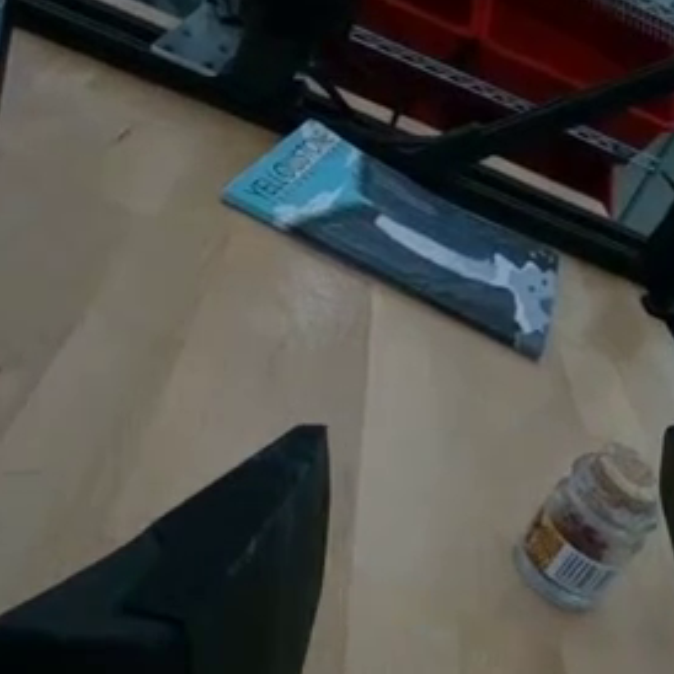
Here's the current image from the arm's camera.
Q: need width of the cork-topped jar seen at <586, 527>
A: ~4.0 centimetres.
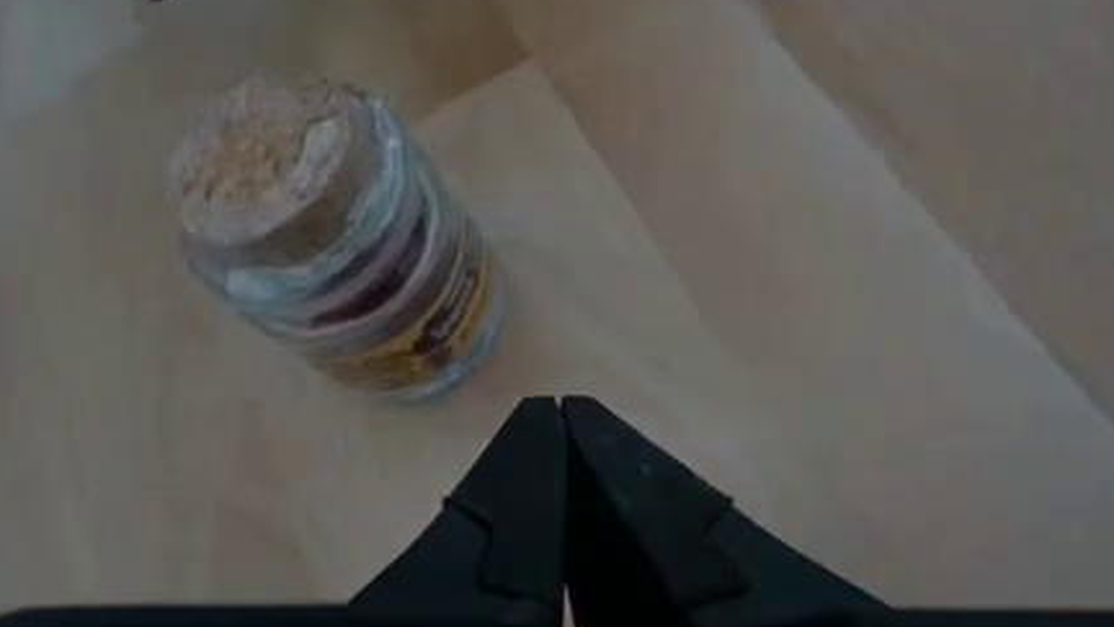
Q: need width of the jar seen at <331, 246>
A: ~3.7 centimetres.
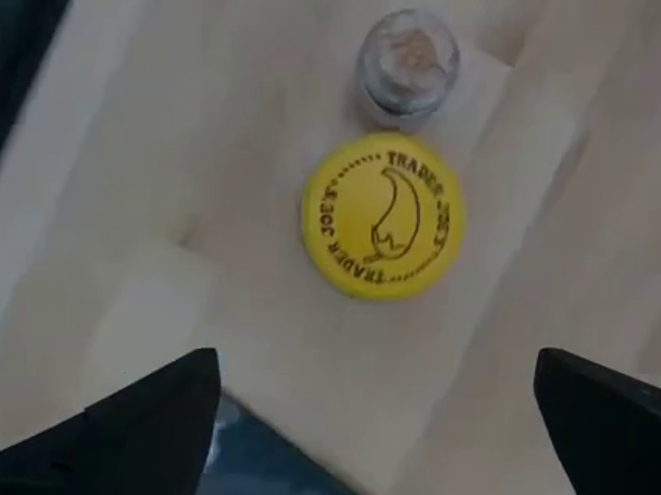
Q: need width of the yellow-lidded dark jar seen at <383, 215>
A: ~4.8 centimetres.
